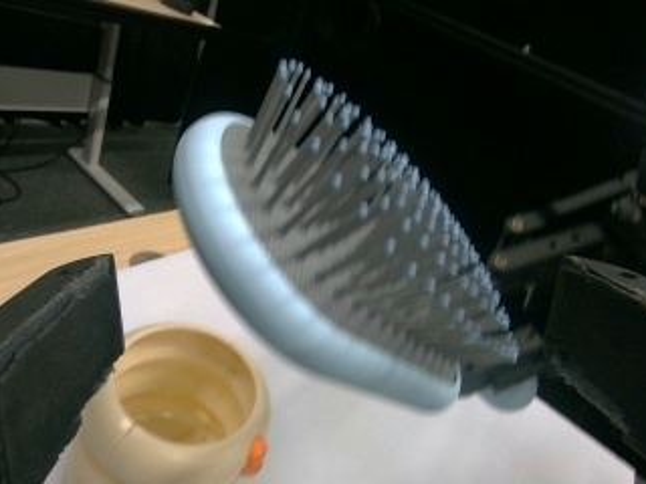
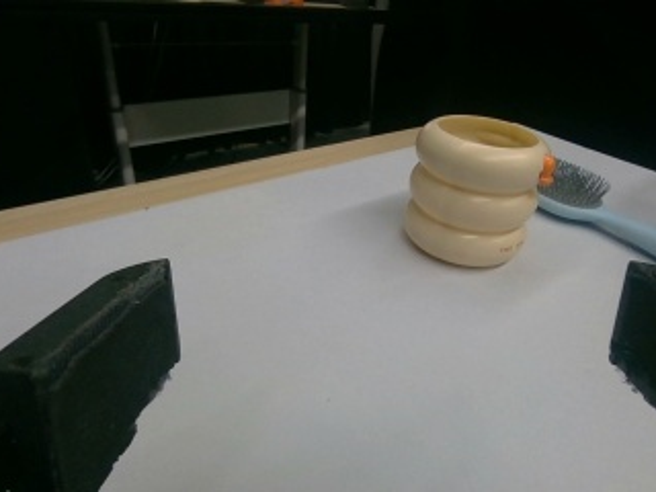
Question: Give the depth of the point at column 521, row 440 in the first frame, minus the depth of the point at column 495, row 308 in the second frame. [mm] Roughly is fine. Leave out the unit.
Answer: 152

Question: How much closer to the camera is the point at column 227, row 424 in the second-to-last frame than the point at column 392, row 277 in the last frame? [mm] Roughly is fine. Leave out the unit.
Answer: 66

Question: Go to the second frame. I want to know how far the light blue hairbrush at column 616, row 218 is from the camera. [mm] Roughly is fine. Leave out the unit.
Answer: 409

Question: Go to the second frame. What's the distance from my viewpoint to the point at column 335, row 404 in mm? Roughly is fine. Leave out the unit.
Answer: 235

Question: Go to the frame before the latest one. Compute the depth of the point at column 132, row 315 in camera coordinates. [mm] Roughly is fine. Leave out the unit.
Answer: 382

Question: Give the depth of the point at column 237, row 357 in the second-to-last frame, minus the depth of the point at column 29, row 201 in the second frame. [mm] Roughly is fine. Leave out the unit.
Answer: -1107

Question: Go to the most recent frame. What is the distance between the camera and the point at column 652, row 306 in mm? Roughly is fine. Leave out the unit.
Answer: 77

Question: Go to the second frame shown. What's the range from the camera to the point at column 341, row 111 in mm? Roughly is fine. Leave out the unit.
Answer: 2514

